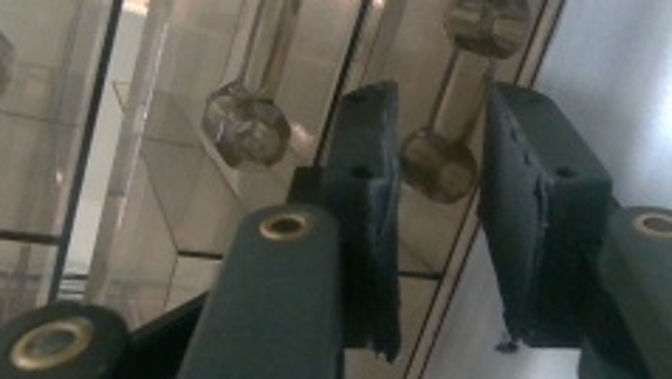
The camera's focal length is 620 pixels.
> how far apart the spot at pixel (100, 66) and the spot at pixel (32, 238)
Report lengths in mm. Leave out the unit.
26
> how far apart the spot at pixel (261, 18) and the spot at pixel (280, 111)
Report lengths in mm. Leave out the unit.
13
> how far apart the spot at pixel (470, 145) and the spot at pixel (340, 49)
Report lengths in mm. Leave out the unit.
25
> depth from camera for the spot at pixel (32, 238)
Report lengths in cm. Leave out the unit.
9
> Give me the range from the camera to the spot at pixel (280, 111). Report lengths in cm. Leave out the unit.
9
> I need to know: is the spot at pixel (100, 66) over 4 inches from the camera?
No.
